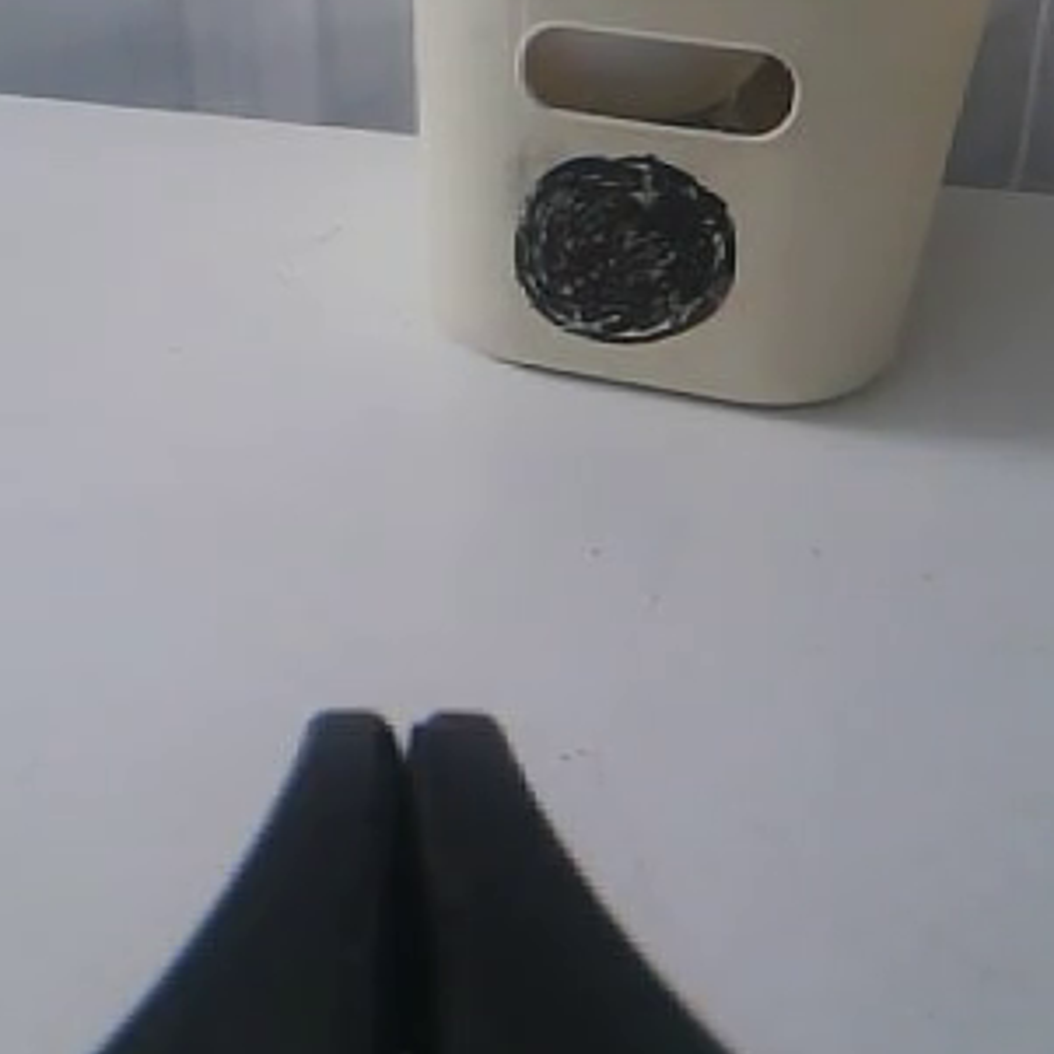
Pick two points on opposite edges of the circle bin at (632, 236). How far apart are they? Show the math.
Real span ≈ 17.9 cm
Edges: (417, 62), (958, 112)
Apparent span = √((958 − 417)² + (112 − 62)²) = 543 px
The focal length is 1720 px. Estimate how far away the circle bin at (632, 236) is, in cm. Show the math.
Distance from the camera = focal length × real span ÷ apparent span = 1720 × 17.9 ÷ 543 = 56.7 cm
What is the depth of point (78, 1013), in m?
0.349
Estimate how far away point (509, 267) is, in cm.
59.4
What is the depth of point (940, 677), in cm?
46.2
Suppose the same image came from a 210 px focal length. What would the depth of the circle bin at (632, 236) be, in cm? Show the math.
Distance from the camera = focal length × real span ÷ apparent span = 210 × 17.9 ÷ 543 = 6.9 cm
